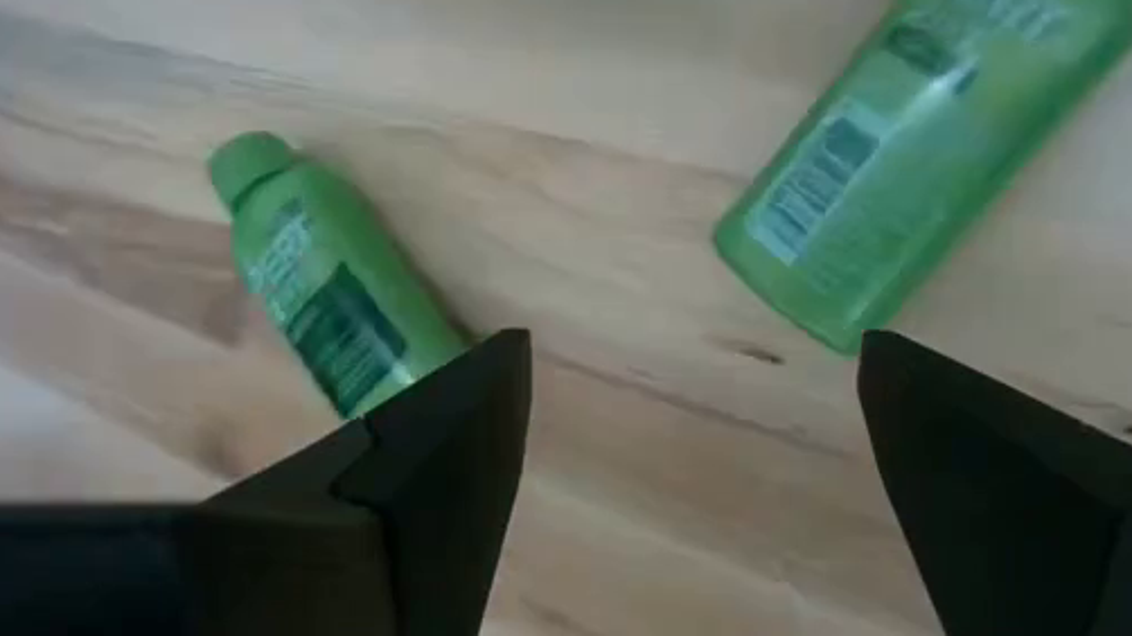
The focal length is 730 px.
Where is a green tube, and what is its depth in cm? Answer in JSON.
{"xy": [323, 267], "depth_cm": 18.5}
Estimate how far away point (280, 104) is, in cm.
22.0
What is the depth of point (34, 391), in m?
0.278
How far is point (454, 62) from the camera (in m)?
0.196
